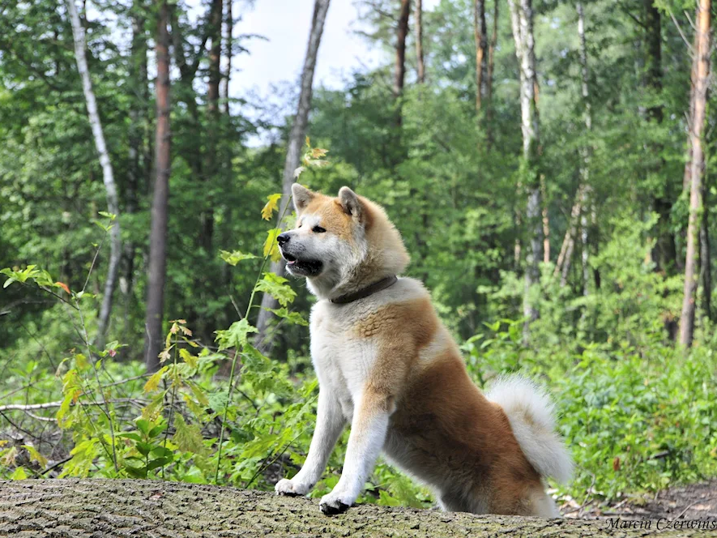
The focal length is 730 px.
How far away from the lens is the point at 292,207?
1276 centimetres

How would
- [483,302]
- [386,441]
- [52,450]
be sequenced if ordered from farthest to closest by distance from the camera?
[483,302]
[52,450]
[386,441]

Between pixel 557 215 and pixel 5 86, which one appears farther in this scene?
pixel 557 215

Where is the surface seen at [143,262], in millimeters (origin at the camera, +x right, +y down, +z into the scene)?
(-5836, -165, 19763)

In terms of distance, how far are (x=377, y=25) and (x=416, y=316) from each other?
26479 mm

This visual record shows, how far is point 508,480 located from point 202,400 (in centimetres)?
144

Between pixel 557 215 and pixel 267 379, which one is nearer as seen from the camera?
pixel 267 379

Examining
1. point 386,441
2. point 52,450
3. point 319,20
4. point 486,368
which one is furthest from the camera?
point 319,20

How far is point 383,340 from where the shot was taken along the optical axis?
10.5ft

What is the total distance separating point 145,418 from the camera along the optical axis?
3460mm

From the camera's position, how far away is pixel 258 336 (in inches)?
508

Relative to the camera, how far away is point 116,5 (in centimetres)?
1669

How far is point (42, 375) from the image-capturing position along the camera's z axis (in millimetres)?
5258

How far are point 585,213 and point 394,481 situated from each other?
19.3 metres

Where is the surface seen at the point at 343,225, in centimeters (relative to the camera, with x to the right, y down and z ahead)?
(-7, -21, 351)

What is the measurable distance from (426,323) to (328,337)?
450mm

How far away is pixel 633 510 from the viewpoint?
18.3 feet

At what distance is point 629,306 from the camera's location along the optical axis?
15.3 m

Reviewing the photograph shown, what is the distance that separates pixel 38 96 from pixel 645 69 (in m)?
15.3

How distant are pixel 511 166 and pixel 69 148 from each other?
41.8 ft

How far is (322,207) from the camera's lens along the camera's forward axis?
143 inches

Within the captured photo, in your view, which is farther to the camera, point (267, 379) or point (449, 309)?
point (449, 309)

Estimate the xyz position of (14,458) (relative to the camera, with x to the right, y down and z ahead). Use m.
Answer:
(-1.85, 1.02, 3.89)
